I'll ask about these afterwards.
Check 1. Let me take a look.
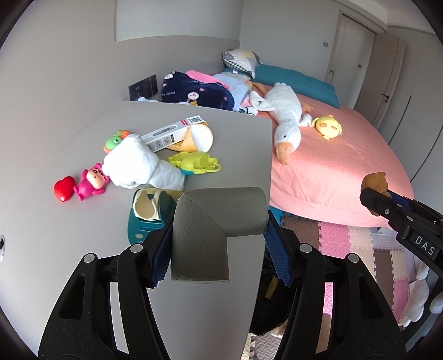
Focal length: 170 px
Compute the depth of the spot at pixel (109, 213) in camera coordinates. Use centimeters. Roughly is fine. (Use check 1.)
20 cm

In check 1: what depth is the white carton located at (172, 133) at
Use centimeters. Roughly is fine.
27 cm

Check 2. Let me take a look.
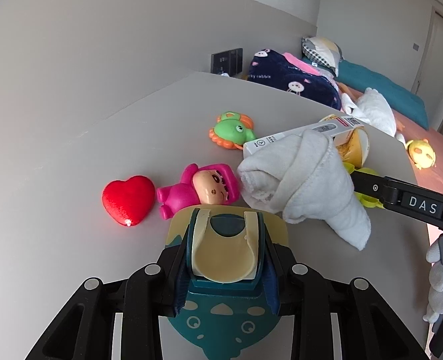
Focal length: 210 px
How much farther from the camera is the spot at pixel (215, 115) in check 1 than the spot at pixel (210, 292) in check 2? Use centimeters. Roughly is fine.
31 cm

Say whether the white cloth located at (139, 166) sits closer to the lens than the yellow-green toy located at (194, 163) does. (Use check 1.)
yes

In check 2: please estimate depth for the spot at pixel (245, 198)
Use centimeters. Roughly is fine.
17 cm

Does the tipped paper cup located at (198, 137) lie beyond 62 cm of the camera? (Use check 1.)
no

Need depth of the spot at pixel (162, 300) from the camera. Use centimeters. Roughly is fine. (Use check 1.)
13 cm

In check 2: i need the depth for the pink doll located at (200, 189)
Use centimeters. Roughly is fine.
15 cm

